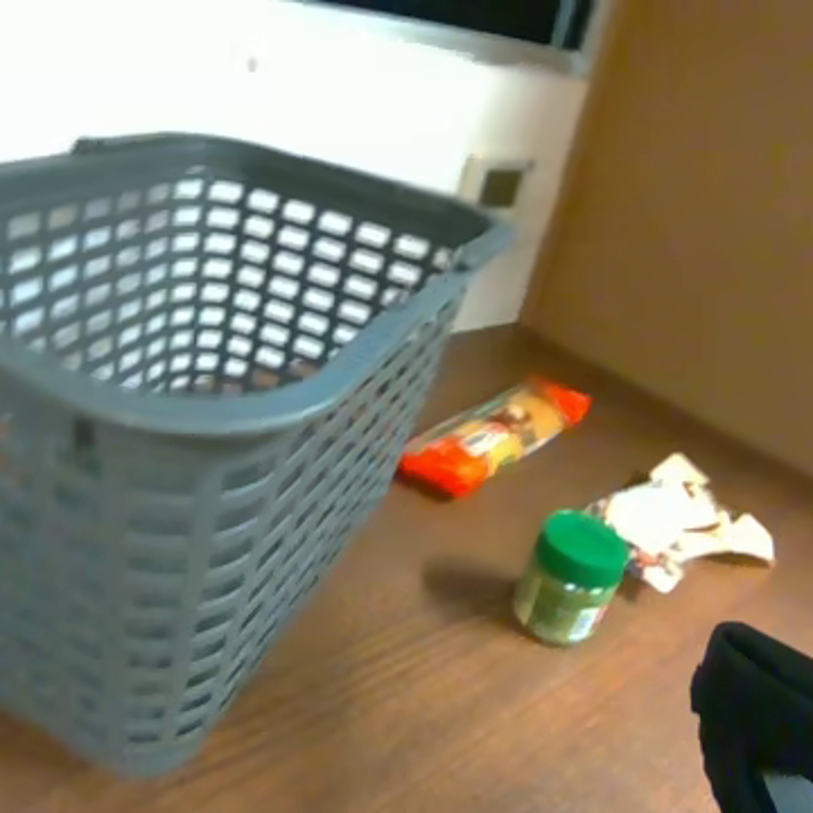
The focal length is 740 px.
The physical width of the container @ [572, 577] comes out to 0.06 metres.
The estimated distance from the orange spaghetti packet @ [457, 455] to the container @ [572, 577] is 0.21 metres.
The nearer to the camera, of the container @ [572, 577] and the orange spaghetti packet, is the container.
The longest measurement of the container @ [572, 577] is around 0.10 metres.
